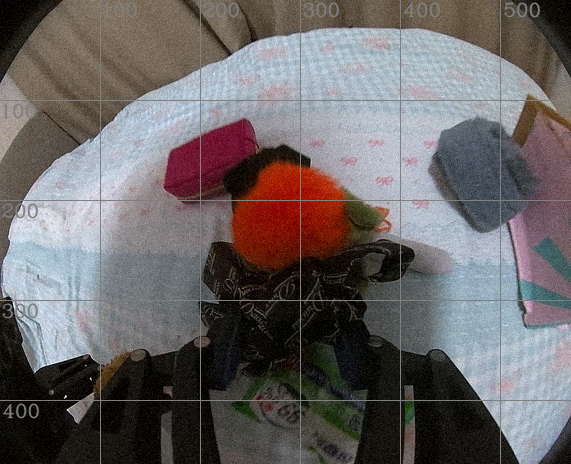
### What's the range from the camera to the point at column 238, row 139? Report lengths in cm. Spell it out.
Eighteen centimetres

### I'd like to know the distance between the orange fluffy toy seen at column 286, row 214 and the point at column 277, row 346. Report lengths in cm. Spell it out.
Seven centimetres

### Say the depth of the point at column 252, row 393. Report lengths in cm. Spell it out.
Eleven centimetres

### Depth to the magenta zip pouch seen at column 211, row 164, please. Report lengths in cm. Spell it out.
Eighteen centimetres

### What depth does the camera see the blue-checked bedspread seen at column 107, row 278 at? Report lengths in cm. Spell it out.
Twenty-two centimetres

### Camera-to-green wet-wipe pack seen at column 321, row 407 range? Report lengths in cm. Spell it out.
Nine centimetres

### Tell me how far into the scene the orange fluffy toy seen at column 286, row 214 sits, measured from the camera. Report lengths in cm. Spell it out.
Eleven centimetres

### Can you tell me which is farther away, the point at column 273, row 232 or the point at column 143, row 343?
The point at column 143, row 343

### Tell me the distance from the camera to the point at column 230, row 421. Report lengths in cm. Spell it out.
Thirteen centimetres

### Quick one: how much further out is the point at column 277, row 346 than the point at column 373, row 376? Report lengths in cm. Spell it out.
Three centimetres

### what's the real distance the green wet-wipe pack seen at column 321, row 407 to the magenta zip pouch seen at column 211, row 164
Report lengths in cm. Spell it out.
Twenty centimetres

